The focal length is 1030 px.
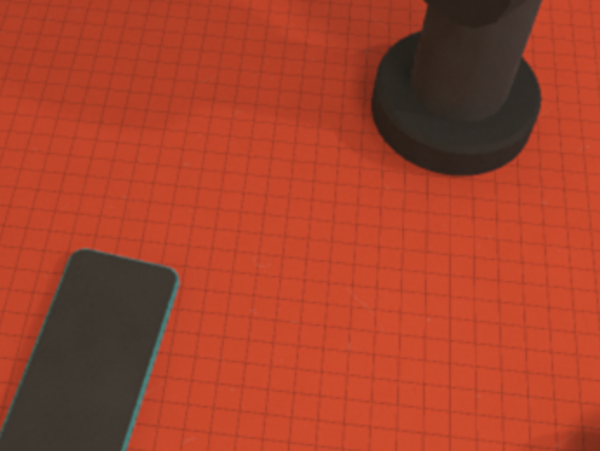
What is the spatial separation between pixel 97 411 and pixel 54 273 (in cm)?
10.9

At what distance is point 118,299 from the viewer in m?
0.673

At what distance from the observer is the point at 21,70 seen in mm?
781

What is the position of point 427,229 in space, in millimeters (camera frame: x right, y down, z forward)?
(89, 3, 727)

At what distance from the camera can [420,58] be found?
2.360 ft

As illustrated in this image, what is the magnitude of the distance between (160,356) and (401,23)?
346mm

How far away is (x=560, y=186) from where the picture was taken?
0.755 m

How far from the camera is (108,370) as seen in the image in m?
0.646

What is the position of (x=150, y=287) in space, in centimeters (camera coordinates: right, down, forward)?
(-10.0, 4.1, 67.9)

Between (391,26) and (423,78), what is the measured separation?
121 millimetres

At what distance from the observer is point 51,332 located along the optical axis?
657 millimetres

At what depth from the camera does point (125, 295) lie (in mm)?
675

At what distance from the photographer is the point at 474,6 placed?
0.615 metres
